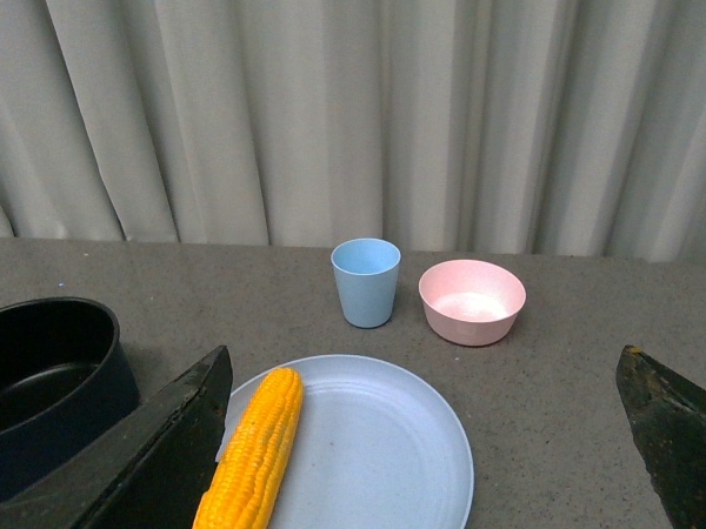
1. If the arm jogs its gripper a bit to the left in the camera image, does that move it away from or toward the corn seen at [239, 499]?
toward
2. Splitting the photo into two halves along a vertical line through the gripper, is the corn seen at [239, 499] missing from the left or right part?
right
